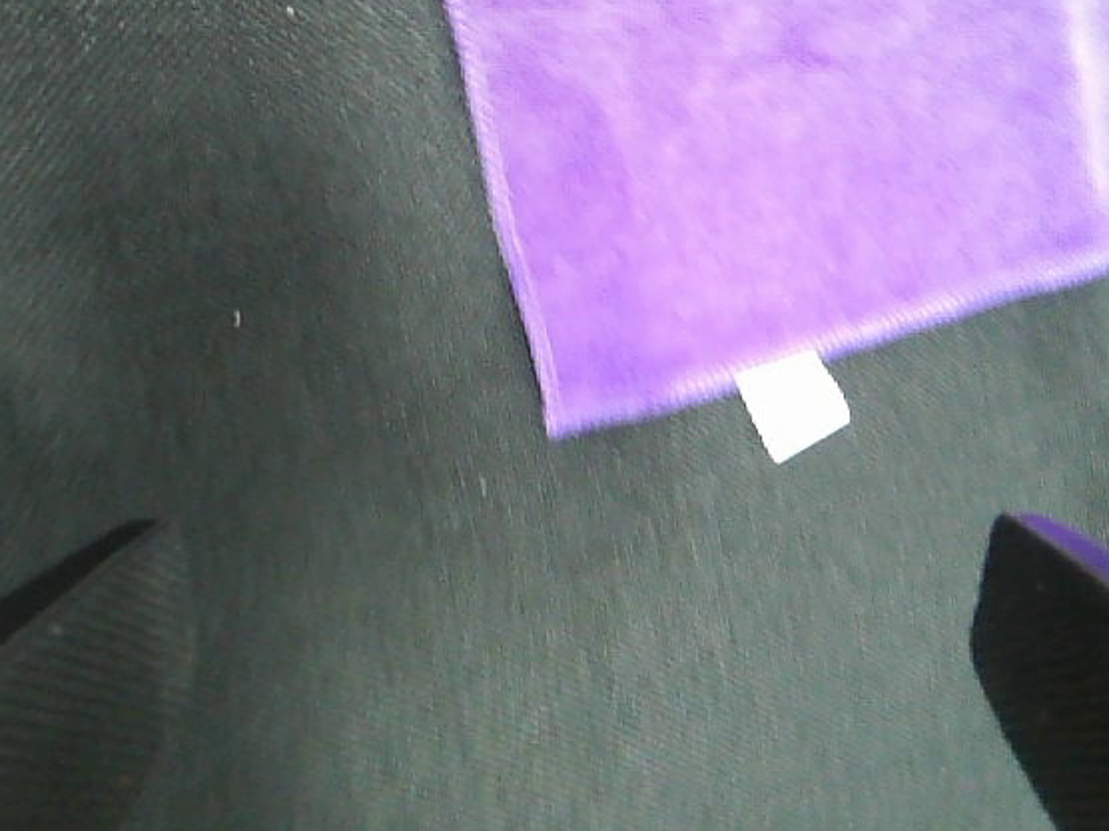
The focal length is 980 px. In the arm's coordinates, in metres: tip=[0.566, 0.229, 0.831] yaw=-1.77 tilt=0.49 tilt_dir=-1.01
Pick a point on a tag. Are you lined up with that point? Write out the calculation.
Tag: at (794, 407)
Spot straight below the gripper: (405, 453)
Error right in the picture: about 0.106 m
Error up in the picture: about 0.007 m
Picture right, in the arm's axes = (cos(yaw), sin(yaw)) = (cos(-1.77), sin(-1.77)) = (-0.198, -0.980)
Picture up, in the arm's axes = (-sin(yaw), cos(yaw)) = (0.980, -0.198)
Move = error right * picture right + error up * picture up = 0.106 * (-0.198, -0.980) + 0.007 * (0.980, -0.198) = (-0.014, -0.105) m
New position = tip + move = (0.566, 0.229) + (-0.014, -0.105) = (0.552, 0.124) m
Length of the move = sqrt((-0.014)^2 + (-0.105)^2) = 0.106 m
Lined up (within 0.02 m)? 0.106 >= 0.02, so no
